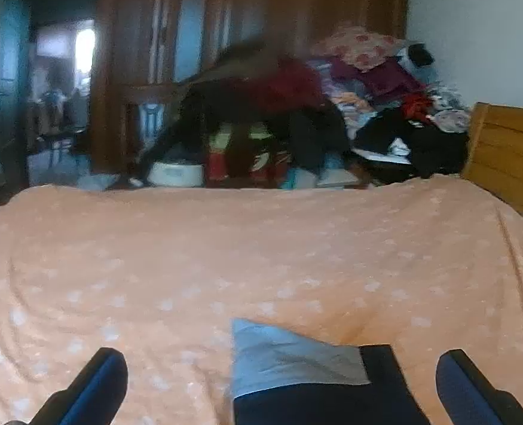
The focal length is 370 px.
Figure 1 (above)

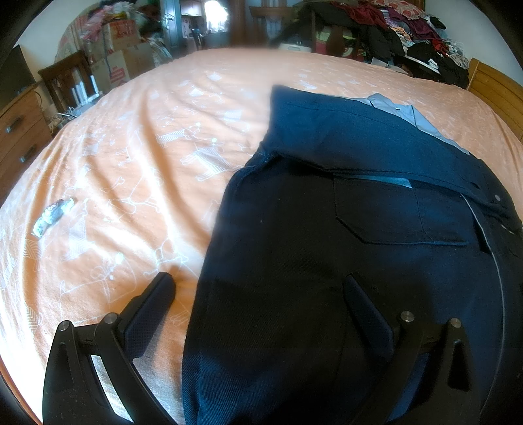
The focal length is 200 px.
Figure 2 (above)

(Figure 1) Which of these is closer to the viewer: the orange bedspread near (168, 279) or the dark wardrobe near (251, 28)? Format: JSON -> {"result": "orange bedspread"}
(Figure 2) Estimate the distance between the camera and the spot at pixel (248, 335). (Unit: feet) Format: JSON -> {"result_ft": 0.3}
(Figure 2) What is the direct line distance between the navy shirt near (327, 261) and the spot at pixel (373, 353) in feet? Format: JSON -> {"result_ft": 0.2}
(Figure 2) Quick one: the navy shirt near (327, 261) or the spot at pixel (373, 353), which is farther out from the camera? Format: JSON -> {"result": "navy shirt near (327, 261)"}
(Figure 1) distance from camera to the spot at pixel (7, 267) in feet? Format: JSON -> {"result_ft": 2.5}
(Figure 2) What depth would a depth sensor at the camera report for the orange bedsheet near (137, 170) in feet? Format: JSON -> {"result_ft": 0.6}
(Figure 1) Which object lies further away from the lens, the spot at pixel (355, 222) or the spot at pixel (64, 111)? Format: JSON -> {"result": "spot at pixel (64, 111)"}
